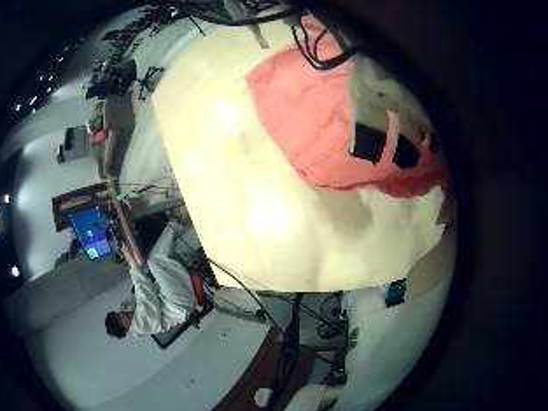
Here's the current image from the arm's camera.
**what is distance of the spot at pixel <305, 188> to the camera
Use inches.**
I'd estimate 9.5 in.

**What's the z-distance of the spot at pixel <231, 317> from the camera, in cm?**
Its depth is about 139.5 cm.

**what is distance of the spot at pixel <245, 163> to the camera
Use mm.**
It's roughly 261 mm from the lens.

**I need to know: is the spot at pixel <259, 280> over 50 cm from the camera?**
Nope

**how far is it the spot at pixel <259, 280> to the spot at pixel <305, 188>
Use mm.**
Approximately 249 mm.

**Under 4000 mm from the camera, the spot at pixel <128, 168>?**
Yep

